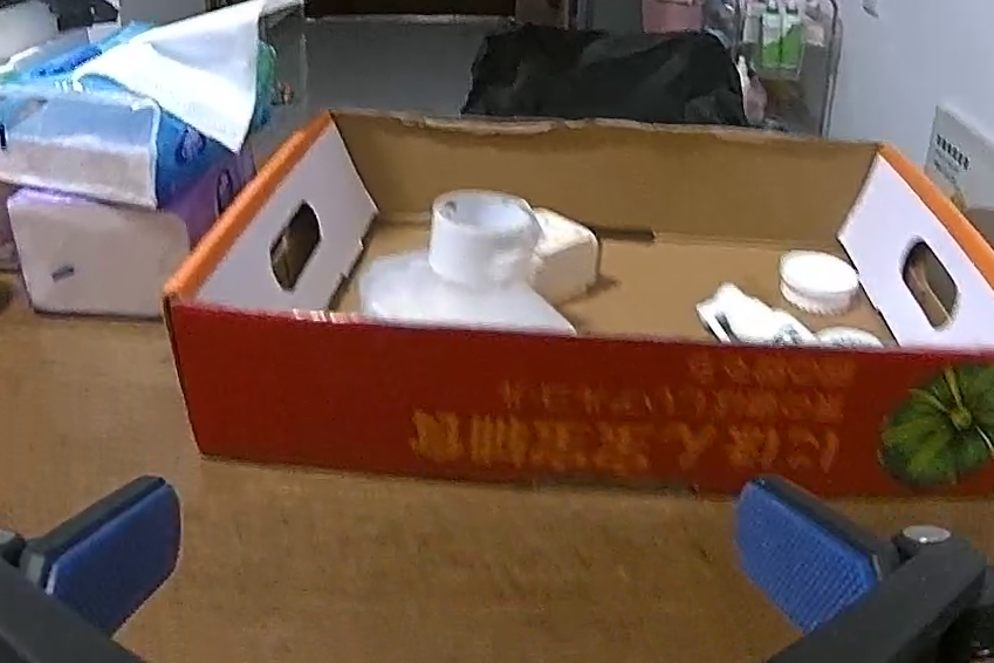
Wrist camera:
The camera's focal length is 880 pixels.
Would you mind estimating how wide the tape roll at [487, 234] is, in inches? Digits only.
1.7

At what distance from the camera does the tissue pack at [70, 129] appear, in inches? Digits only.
14.8

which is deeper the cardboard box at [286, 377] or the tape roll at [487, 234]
tape roll

